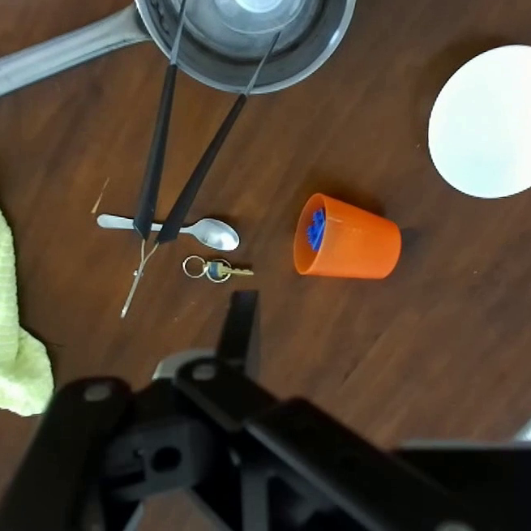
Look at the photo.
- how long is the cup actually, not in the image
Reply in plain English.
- Estimated 103 millimetres.
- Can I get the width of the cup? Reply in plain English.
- I'd put it at 67 millimetres.
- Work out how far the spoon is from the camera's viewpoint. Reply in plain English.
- 568 millimetres from the camera.
